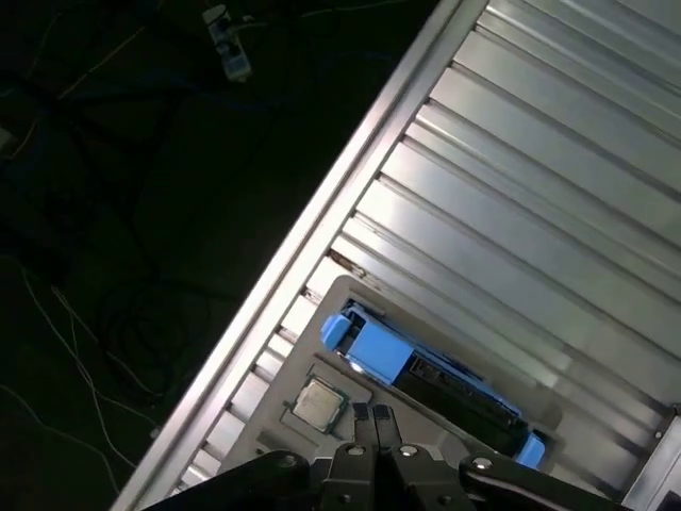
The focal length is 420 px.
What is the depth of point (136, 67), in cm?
124.4
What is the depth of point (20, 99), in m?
1.260
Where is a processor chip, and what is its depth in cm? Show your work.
Pixel: (317, 405)
Edge pixels: (300, 393), (337, 416)
Size in pixels = √((337 − 300)² + (416 − 393)²) = 44 px
Physical size ≈ 3.5 cm
Depth = focal length × physical size ÷ size in pixels = 420 × 3.5 ÷ 44 = 33.4 cm
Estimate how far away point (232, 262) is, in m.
1.213
